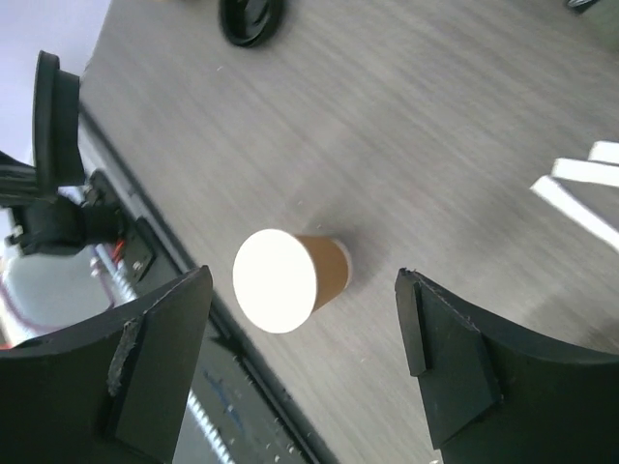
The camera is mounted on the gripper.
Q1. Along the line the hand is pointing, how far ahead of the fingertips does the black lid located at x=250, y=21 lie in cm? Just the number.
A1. 37.9

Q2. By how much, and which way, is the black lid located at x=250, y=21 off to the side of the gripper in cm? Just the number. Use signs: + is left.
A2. 6.9

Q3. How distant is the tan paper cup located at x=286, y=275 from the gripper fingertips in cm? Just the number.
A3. 16.7

